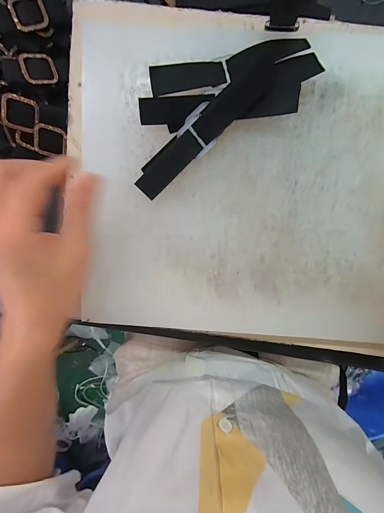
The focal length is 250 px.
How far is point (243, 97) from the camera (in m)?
0.188
